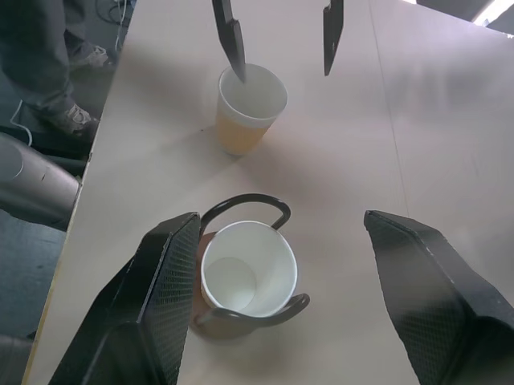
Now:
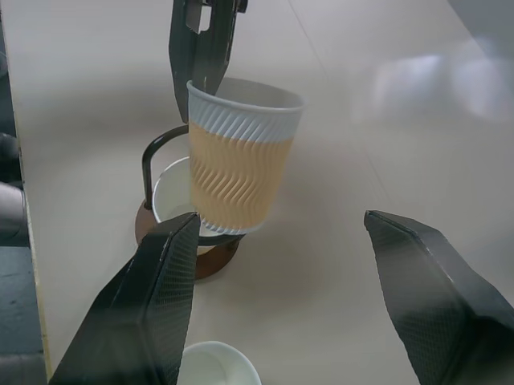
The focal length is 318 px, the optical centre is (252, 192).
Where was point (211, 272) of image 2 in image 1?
[214, 338]
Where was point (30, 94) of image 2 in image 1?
[120, 107]
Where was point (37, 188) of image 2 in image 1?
[89, 194]
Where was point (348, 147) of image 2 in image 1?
hidden
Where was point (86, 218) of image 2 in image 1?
[119, 238]
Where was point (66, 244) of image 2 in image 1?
[92, 256]
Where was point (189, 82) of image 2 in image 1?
moved
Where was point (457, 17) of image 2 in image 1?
out of view
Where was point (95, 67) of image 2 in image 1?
[184, 100]
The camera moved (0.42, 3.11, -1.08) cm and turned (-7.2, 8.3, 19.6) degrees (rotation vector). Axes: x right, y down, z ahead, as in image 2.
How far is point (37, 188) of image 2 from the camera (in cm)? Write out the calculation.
Match in image 1: (89, 194)
Lens distortion: small
Without the rotation = (89, 194) rotated by (7.2, -8.3, -19.6) degrees = (32, 221)
Shift in y = 221 − 188 = 33 px
Pixels from centre = 221 − 192 = 29 px
Depth = (focal length × move down − pixels from centre × move ahead) / shift = (318 × 3.11 − 29 × (-1.08)) / 33 = (988.98 − (-31.32)) / 33 = 1020.3 / 33 = 30.9 cm
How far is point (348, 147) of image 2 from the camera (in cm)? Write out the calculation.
Match in image 1: hidden, so can't triangulate
Depth by eye ≈ 43.1 cm
